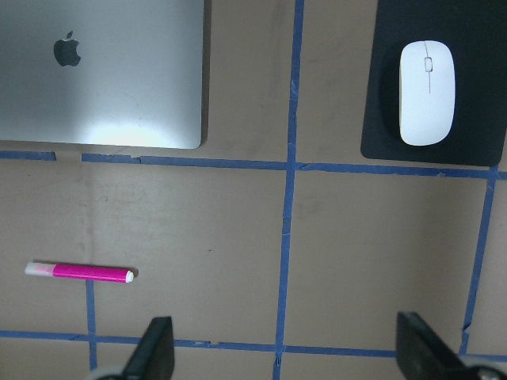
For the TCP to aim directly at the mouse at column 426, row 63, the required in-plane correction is 170 millimetres right and 171 millimetres up.
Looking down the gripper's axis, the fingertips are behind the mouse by 246 millimetres.
